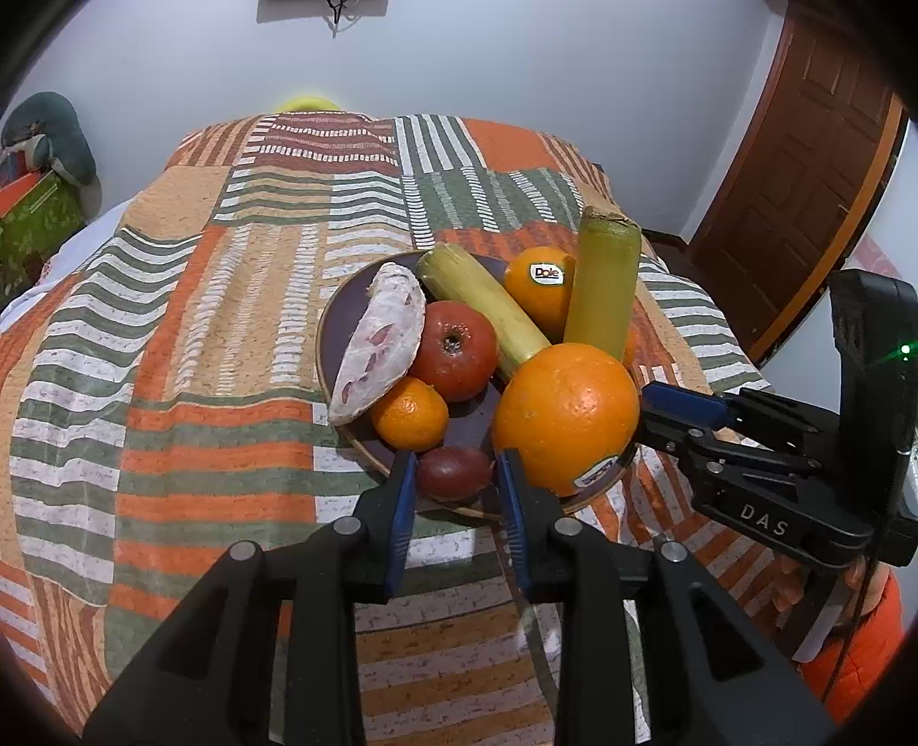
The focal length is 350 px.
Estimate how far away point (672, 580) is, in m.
0.054
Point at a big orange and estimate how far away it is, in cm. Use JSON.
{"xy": [566, 416], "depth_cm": 11.9}
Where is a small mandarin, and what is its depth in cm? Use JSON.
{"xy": [411, 414], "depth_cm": 13.8}
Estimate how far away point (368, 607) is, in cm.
11.6
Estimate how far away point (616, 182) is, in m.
1.422
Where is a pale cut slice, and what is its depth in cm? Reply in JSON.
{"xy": [379, 345], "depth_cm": 12.1}
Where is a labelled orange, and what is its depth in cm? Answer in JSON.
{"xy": [543, 287], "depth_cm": 19.1}
